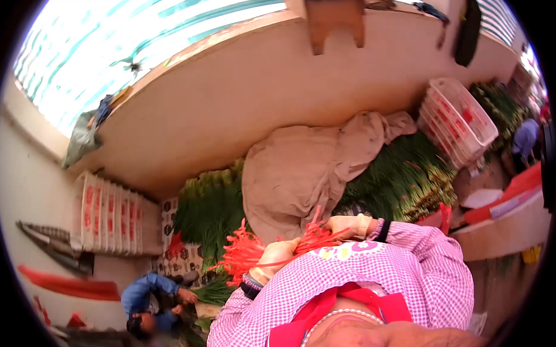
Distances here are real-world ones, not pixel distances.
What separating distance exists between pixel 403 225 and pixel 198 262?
1784 mm

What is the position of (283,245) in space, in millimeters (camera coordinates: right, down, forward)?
(14, 181, 437)

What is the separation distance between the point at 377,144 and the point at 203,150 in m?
1.412

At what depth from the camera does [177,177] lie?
1.673 metres

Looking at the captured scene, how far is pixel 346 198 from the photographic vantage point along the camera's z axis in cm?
134.6

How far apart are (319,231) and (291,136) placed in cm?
95.3

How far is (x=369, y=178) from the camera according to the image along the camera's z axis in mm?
1281

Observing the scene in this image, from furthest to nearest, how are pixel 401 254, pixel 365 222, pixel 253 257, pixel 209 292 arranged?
pixel 209 292 → pixel 253 257 → pixel 365 222 → pixel 401 254

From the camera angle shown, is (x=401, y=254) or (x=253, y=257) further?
(x=253, y=257)

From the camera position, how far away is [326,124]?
1375 millimetres

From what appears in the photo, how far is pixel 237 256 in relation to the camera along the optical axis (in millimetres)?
516

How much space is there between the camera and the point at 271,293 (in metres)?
0.265

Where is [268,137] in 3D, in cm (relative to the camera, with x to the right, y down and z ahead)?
(-7.3, -27.2, 136.8)

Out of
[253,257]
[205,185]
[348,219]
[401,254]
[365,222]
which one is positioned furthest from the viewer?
[205,185]

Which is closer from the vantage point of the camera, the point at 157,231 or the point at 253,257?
the point at 253,257

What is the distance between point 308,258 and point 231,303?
0.246 metres

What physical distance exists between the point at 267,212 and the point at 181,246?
1129 millimetres

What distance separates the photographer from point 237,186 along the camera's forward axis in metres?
1.441

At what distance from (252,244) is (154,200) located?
1817 mm

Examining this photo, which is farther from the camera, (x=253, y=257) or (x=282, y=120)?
(x=282, y=120)

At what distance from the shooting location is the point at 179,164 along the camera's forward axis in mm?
1553

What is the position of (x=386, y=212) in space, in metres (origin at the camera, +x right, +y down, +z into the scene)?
(0.793, 0.290, 1.166)

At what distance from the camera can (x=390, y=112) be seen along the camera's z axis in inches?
53.59
